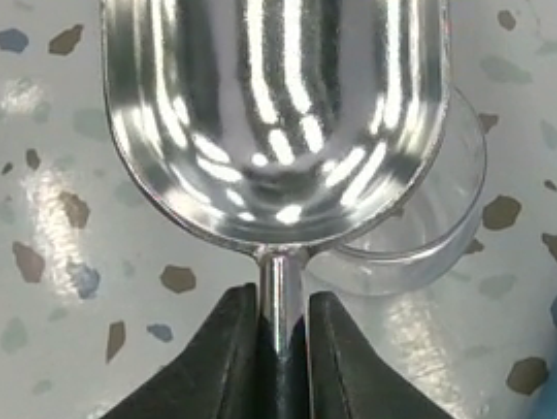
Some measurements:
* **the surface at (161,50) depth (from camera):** 5.7 in
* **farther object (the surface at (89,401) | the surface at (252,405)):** The surface at (89,401)
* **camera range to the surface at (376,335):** 13.8 in
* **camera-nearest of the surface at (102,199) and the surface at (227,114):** The surface at (227,114)
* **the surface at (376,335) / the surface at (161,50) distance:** 9.0 in
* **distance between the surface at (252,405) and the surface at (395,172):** 2.3 in
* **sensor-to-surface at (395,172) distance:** 5.7 in
